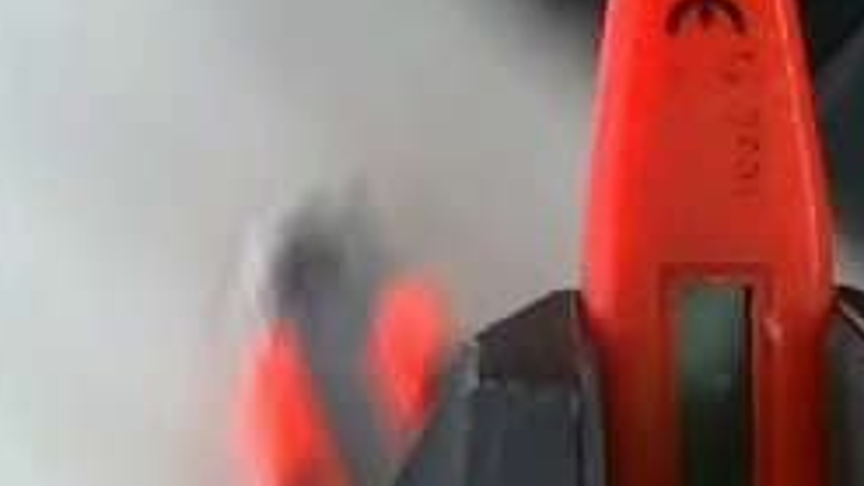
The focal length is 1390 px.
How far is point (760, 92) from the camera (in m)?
0.090
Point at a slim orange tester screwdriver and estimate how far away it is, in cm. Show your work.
Location: (704, 229)
Opposite edges: (581, 246), (826, 242)
Size in pixels = sqrt((826 - 581)^2 + (246 - 242)^2) = 245 px
Actual size ≈ 1.6 cm
Depth = focal length * actual size / size in pixels = 1390 * 1.6 / 245 = 9.1 cm
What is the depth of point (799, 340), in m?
0.089
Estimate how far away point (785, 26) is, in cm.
9.2
